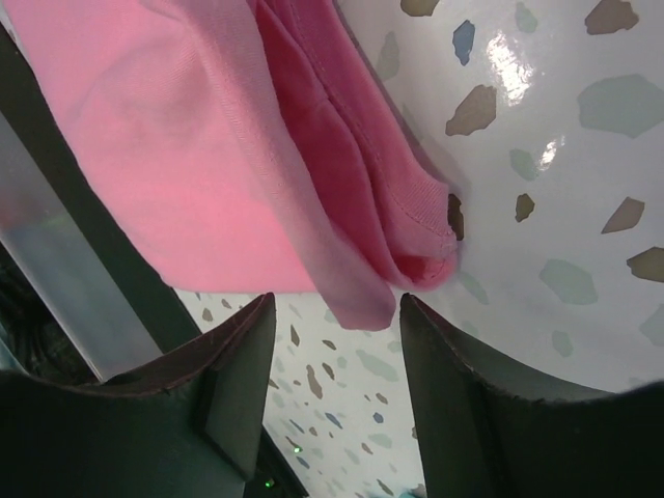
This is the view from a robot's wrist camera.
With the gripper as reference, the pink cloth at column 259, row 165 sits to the left.
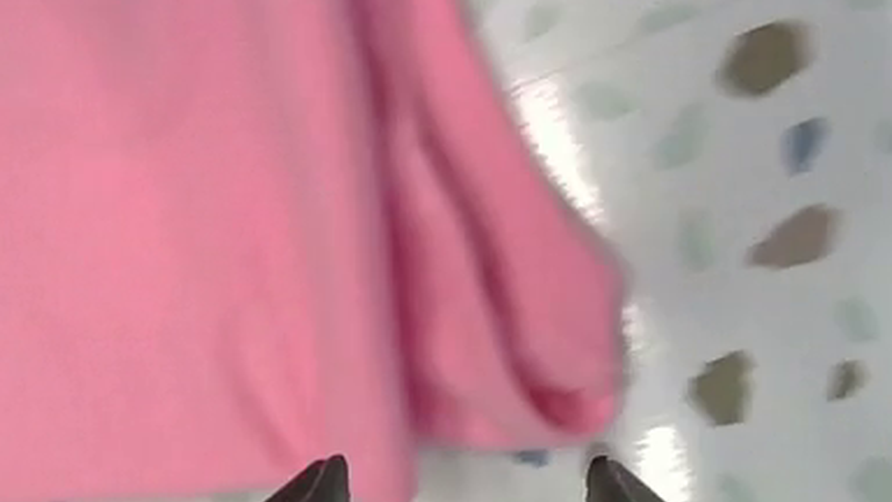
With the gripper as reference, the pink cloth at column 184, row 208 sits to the left.
